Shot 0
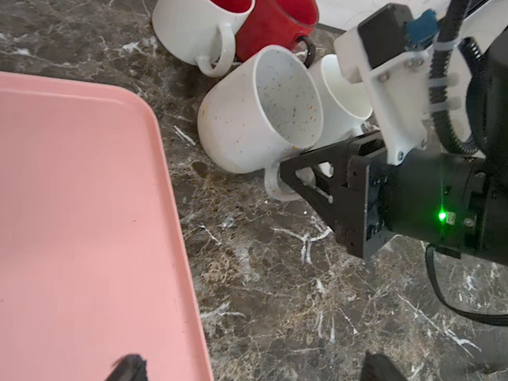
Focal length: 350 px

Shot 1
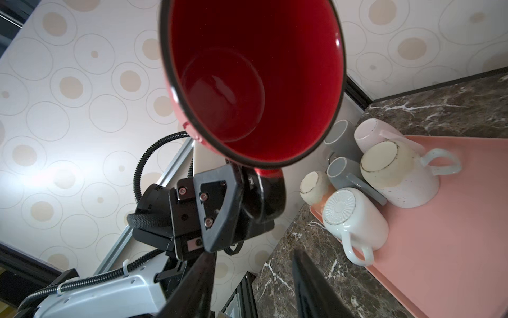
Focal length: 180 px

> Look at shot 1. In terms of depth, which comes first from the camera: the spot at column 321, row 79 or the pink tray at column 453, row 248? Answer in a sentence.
The closer one is the spot at column 321, row 79.
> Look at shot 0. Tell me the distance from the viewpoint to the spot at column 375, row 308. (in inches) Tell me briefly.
Maybe 16.1 inches.
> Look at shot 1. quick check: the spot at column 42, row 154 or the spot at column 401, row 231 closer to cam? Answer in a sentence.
That's the spot at column 401, row 231.
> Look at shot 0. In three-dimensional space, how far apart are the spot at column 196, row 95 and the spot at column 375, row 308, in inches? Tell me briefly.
Close to 11.9 inches.
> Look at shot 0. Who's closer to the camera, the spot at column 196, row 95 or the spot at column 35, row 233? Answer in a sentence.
The spot at column 35, row 233 is closest.
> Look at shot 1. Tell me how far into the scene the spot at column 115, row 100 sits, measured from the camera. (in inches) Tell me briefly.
Somewhere near 21.0 inches.
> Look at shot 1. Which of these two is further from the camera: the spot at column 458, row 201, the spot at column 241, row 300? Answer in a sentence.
The spot at column 241, row 300 is deeper.
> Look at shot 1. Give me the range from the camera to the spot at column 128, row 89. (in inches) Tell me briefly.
Approximately 21.2 inches.
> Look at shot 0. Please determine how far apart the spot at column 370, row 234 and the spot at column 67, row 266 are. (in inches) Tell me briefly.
roughly 8.1 inches
